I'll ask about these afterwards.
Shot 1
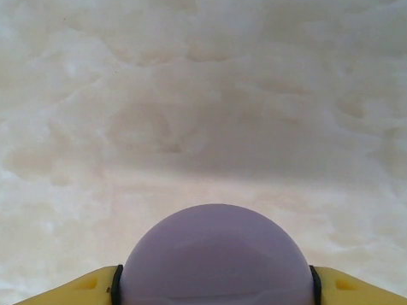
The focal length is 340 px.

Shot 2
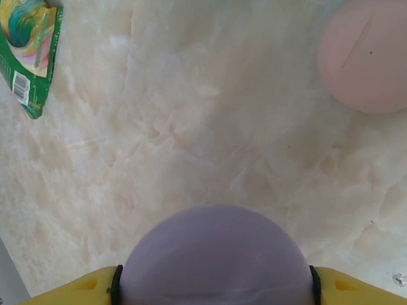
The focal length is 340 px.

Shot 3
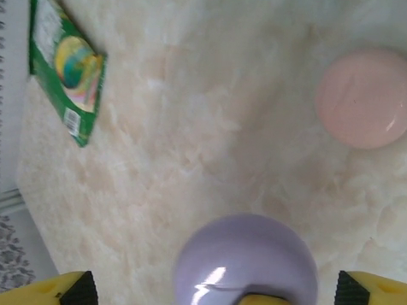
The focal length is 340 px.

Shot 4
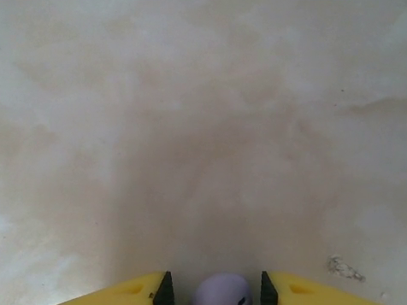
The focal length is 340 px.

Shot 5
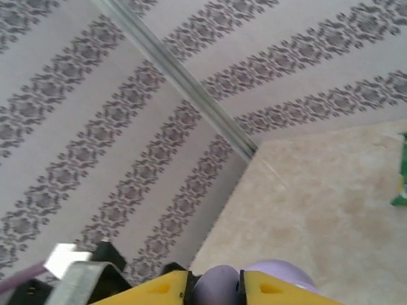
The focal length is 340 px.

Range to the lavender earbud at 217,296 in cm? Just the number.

8.8

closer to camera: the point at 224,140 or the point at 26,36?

point at 26,36

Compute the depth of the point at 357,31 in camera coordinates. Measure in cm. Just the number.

53.5

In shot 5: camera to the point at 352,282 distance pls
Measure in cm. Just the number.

46.7

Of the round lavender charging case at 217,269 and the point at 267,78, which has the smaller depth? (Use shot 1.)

round lavender charging case at 217,269

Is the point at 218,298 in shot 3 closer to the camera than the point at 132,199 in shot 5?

Yes

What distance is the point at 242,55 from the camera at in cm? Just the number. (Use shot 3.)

22.9

